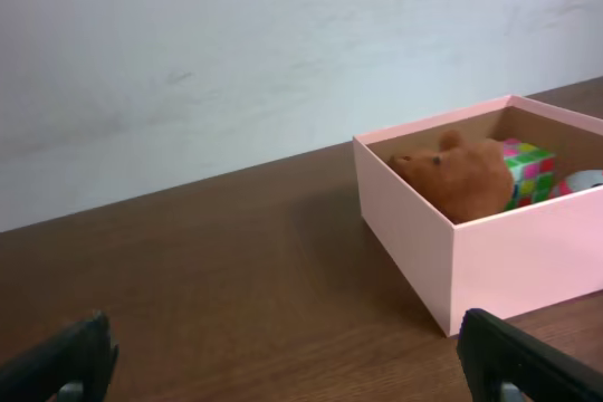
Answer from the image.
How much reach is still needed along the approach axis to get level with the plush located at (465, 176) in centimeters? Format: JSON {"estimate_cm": 23.8}
